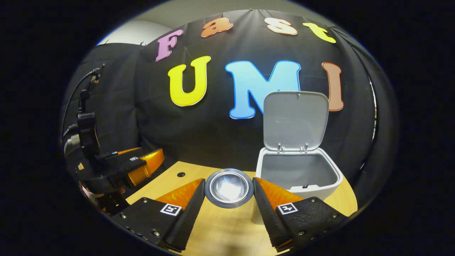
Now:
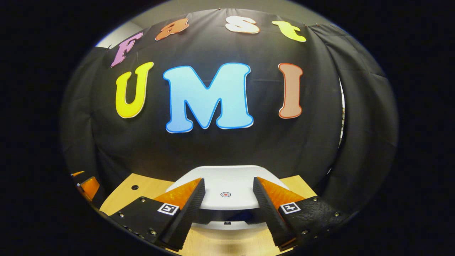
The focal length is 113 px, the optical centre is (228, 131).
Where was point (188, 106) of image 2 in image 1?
[251, 95]
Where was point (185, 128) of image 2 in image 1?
[248, 115]
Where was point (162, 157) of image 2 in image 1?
[219, 143]
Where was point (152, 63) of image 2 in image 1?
[209, 57]
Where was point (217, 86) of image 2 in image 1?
[275, 79]
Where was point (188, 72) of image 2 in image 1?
[249, 66]
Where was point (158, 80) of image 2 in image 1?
[217, 73]
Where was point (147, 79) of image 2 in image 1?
[206, 71]
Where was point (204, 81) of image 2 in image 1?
[264, 74]
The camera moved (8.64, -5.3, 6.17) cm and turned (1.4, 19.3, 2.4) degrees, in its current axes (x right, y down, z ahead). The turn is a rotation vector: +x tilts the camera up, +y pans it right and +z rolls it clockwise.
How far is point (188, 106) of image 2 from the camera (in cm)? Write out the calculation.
In image 1: (251, 95)
Lens distortion: too large to triangulate
Depth by eye ~ 39.7 cm
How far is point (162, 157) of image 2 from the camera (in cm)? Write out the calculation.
In image 1: (219, 143)
Lens distortion: too large to triangulate
Depth by eye ~ 46.8 cm
